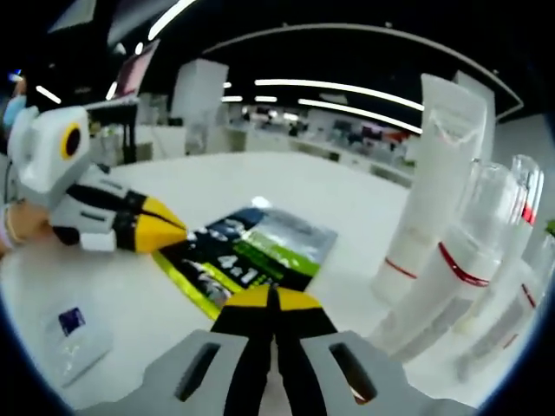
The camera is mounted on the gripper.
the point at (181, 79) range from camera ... 118.3 inches.
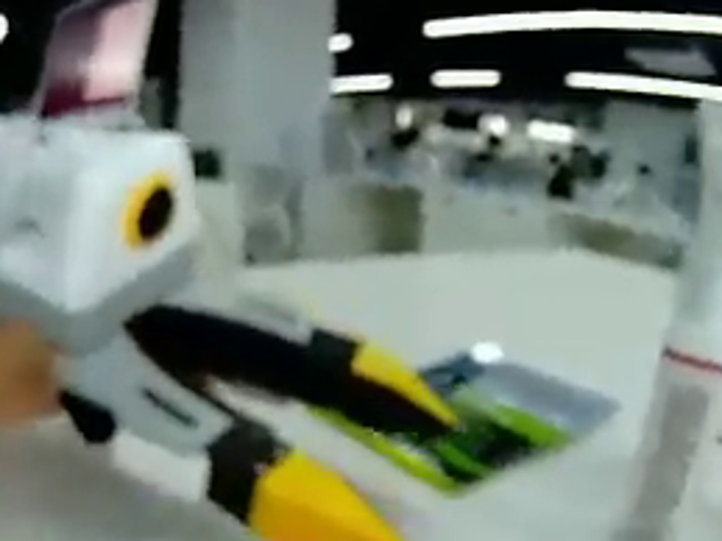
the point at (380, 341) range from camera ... 18.1 inches.
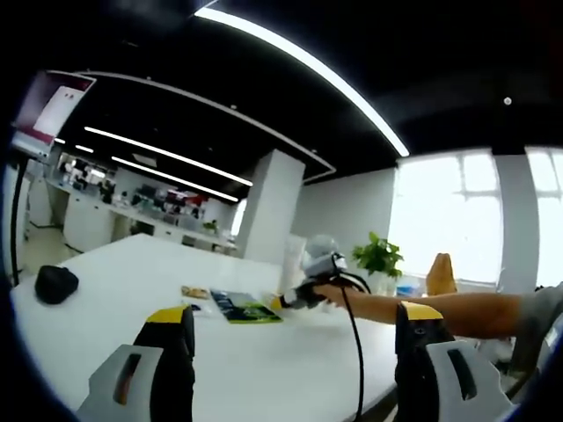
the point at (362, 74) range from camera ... 57.9 inches.
